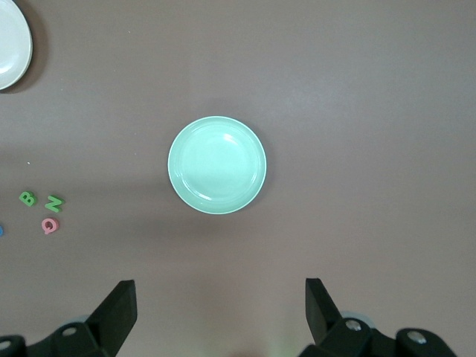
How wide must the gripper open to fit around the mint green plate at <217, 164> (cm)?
20.0 cm
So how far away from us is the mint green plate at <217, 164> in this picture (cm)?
60.0 cm
